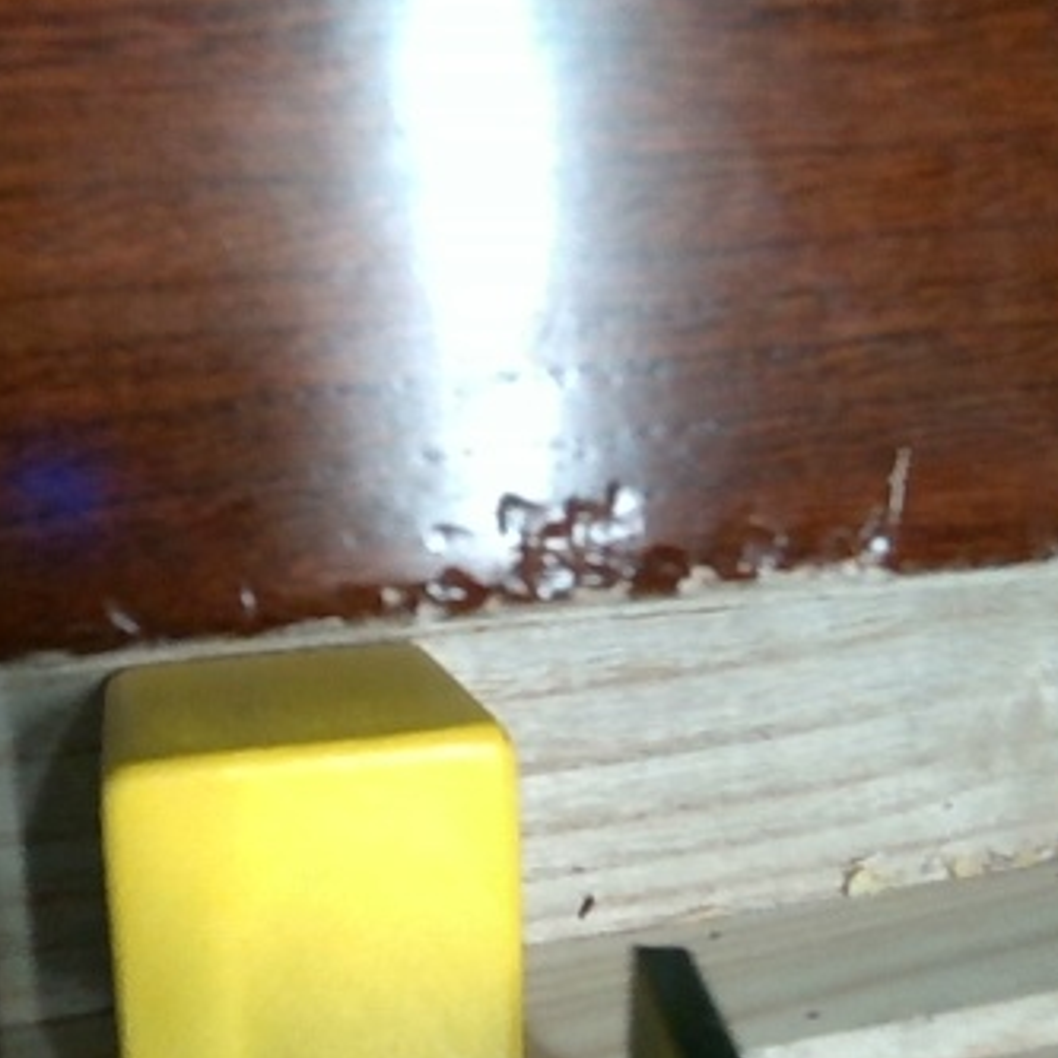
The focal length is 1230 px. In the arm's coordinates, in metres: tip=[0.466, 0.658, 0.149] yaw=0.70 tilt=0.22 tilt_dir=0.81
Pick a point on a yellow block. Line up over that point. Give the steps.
Yellow block: at (312, 821)
Spot straight below the gripper: (321, 989)
Gap right in the image ≈ -0.003 m
Gap up in the image ≈ 0.027 m
Image right, in the arm's axes = (cos(yaw), sin(yaw)) = (cos(0.70), sin(0.70)) = (0.765, 0.644)
Image up, in the arm's axes = (-sin(yaw), cos(yaw)) = (-0.644, 0.765)
Move = gap right × image right + gap up × image up = -0.003 × (0.765, 0.644) + 0.027 × (-0.644, 0.765) = (-0.020, 0.019) m
Goal = tip + move = (0.466, 0.658) + (-0.020, 0.019) = (0.446, 0.677) m
Distance to move = √((-0.020)² + 0.019²) = 0.028 m
Lined up already (within 0.02 m)? 0.028 ≥ 0.02, so no
